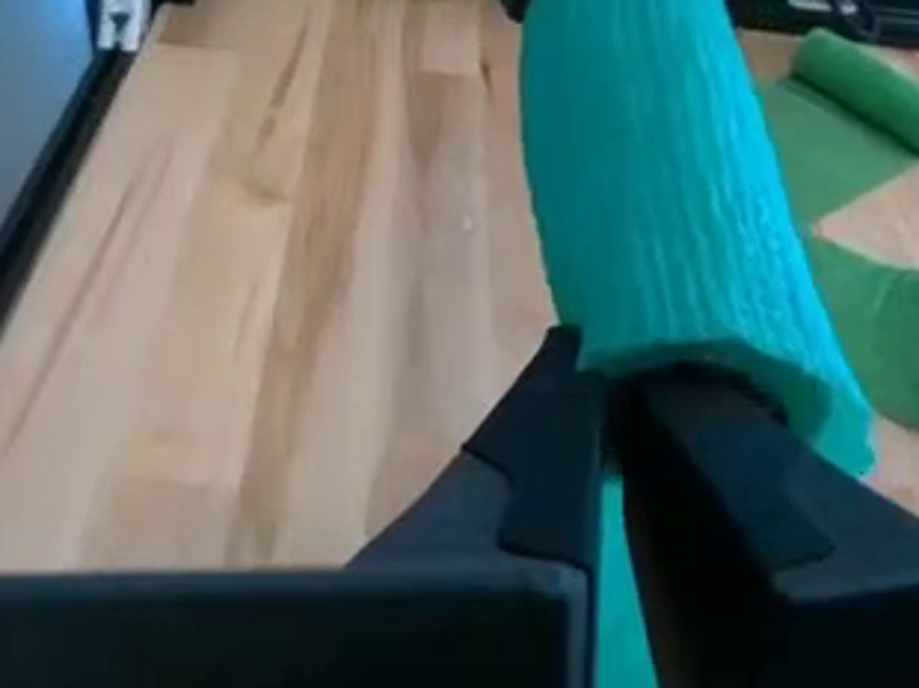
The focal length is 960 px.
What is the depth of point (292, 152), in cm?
46.6
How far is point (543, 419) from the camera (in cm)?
8.1
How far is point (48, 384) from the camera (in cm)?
34.3
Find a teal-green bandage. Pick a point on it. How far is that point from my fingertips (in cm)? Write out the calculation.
Where the fingertips would meet: pixel (614, 366), depth ≈ 10.9 cm
Teal-green bandage: pixel (677, 274), depth ≈ 9.5 cm
Ahead = object depth - fingertip depth = 9.5 - 10.9 = -1.4 cm
Right of the fingertips ≈ 0.5 cm
Down from the fingertips ≈ -1.1 cm
Distance = sqrt(ahead^2 + right^2 + down^2) = sqrt((-1.4)^2 + 0.5^2 + (-1.1)^2) = 1.8 cm
